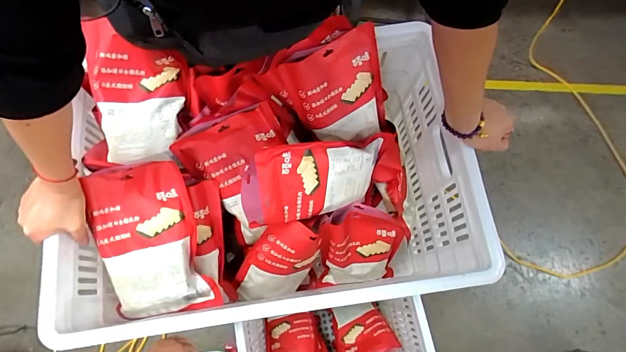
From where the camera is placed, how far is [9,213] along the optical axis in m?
1.305

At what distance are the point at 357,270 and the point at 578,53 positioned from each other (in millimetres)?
1220

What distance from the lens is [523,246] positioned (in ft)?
3.995

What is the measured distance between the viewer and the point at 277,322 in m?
1.129

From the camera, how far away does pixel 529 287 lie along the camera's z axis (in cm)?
118.6

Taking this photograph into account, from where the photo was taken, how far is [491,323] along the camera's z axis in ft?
3.872

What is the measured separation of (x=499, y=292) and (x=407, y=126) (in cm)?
76.4

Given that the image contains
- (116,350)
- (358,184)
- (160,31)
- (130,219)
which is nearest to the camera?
(160,31)

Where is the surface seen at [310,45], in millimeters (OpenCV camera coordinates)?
(-4, -222, 598)

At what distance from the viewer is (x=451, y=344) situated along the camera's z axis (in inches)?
48.39

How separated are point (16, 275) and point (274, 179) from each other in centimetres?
125.5

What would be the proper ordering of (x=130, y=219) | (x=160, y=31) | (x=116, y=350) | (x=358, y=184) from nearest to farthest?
1. (x=160, y=31)
2. (x=130, y=219)
3. (x=358, y=184)
4. (x=116, y=350)

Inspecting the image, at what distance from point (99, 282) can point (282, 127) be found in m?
0.419

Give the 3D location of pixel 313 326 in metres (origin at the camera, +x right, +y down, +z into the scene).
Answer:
(0.001, 0.469, 1.100)

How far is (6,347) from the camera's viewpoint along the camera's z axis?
1.175 m

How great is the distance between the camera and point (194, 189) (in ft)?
2.038

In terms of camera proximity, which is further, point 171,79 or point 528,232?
point 528,232

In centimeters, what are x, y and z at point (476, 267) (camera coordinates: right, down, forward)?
(26.4, 14.9, 57.1)

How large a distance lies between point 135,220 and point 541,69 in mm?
1511

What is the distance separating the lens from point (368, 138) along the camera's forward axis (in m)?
0.690

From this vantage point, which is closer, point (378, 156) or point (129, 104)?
point (129, 104)

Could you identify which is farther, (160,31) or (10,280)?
(10,280)

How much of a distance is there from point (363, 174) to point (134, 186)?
1.325 ft
